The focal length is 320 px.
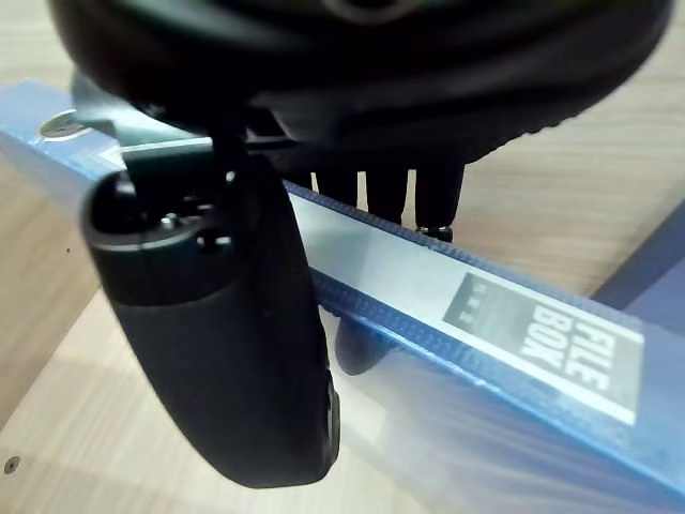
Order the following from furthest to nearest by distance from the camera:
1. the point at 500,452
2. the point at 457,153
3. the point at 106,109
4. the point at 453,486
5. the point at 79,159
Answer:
the point at 453,486
the point at 79,159
the point at 500,452
the point at 457,153
the point at 106,109

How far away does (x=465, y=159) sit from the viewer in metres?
0.076

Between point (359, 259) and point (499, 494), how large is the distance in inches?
4.37

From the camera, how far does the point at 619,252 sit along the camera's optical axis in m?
0.268

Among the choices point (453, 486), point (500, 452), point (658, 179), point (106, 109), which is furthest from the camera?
point (658, 179)

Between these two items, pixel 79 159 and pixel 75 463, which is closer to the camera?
pixel 79 159

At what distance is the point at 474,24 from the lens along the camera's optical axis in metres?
0.039

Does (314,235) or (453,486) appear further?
(453,486)

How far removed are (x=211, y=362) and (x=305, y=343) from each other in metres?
0.020

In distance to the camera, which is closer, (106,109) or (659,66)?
(106,109)

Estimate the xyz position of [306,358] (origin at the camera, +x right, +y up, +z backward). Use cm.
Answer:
(-0.9, -2.0, -6.6)

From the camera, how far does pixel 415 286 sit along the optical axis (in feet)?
0.274

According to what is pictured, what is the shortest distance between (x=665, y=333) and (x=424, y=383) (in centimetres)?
5.8

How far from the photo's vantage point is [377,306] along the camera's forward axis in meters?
0.081

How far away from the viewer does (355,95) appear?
0.155ft

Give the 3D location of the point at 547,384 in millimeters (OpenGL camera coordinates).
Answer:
(42, -26, -68)

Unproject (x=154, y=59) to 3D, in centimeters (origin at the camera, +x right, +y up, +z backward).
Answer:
(-2.5, 2.5, -4.1)

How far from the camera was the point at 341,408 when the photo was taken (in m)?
0.157

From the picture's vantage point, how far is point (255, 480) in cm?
6.9

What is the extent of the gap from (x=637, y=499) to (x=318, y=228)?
100 millimetres

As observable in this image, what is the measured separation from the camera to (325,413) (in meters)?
0.075

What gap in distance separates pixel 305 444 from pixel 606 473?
0.064m
